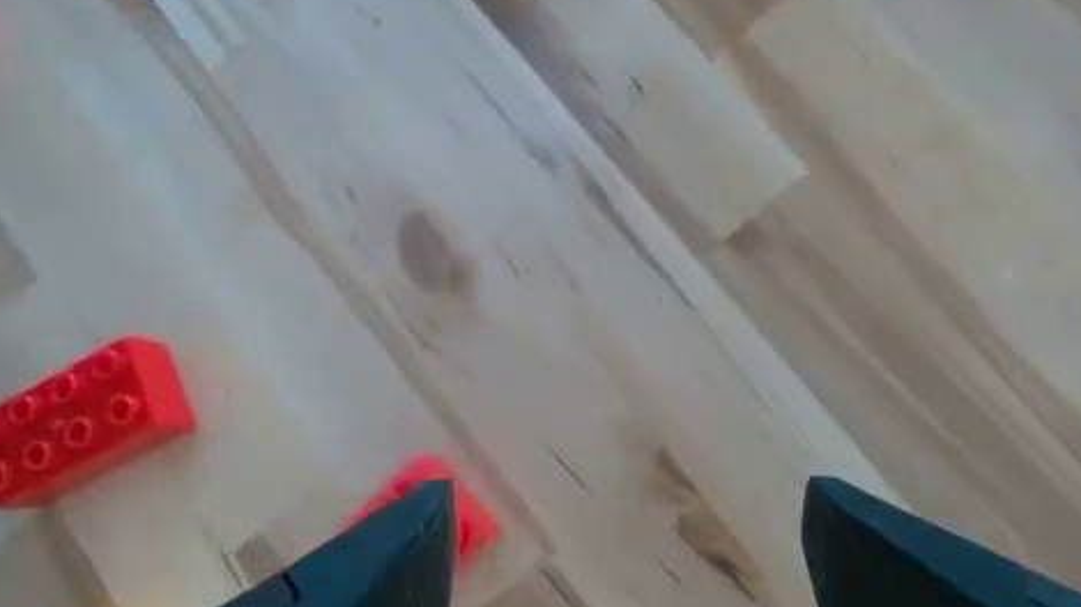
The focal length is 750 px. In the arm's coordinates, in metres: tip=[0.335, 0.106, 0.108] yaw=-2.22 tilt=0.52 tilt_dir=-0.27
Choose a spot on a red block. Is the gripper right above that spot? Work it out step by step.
Red block: at (104, 410)
Spot straight below the gripper: (681, 490)
Offset right in the picture ~ -0.177 m
Offset up in the picture ~ 0.023 m
Picture right, in the arm's axes = (cos(yaw), sin(yaw)) = (cos(-2.22), sin(-2.22)) = (-0.605, -0.797)
Picture up, in the arm's axes = (-sin(yaw), cos(yaw)) = (0.797, -0.605)
Move = offset right * picture right + offset up * picture up = -0.177 * (-0.605, -0.797) + 0.023 * (0.797, -0.605) = (0.125, 0.127) m
Target = tip + move = (0.335, 0.106) + (0.125, 0.127) = (0.460, 0.233) m
Length of the move = sqrt(0.125**2 + 0.127**2) = 0.178 m
Lined up (within 0.02 m)? 0.178 >= 0.02, so no
